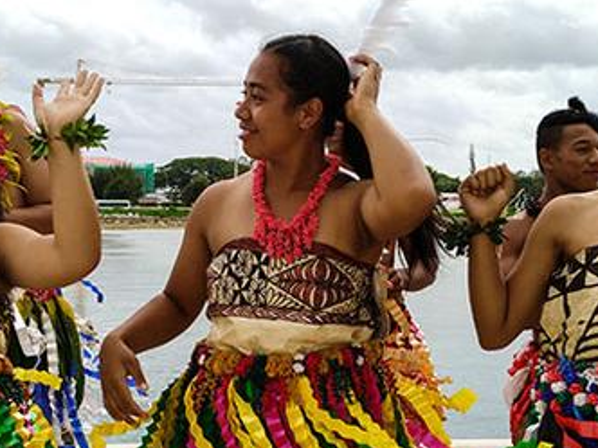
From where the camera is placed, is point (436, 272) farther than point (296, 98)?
Yes

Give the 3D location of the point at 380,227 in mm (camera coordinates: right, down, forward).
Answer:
(175, 8, 2226)

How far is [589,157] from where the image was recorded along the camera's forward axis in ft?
11.3

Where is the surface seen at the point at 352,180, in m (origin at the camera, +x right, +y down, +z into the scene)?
(0.12, -0.10, 2.39)

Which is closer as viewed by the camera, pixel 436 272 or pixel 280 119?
pixel 280 119

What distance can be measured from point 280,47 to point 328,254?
476 millimetres

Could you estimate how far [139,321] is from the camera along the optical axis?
250 centimetres

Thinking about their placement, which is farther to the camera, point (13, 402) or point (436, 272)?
point (436, 272)

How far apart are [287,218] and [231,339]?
0.99ft

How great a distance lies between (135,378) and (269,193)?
54 centimetres

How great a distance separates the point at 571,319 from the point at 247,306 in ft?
2.54

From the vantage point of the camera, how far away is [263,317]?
2.23 m

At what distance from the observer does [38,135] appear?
2.28m

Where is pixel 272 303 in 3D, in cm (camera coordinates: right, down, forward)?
(-6, 17, 224)

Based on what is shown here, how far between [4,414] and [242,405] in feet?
1.68

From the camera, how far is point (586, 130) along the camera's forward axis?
3.48 meters

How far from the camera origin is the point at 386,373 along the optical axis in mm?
2436

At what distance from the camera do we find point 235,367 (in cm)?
227

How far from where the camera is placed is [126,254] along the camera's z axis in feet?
74.8

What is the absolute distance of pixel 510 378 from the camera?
3238 millimetres

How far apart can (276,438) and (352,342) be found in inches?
11.2
